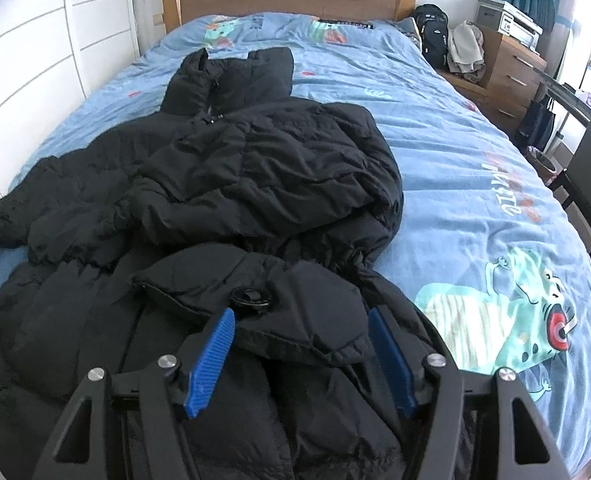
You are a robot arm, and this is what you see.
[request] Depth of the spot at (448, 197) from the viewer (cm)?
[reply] 33.0 cm
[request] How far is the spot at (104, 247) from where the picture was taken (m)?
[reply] 0.220 m
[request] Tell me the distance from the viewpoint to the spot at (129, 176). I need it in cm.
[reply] 30.0 cm
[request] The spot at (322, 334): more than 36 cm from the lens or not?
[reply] No
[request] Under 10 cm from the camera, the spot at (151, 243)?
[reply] No
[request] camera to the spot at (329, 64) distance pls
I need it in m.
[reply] 0.701 m
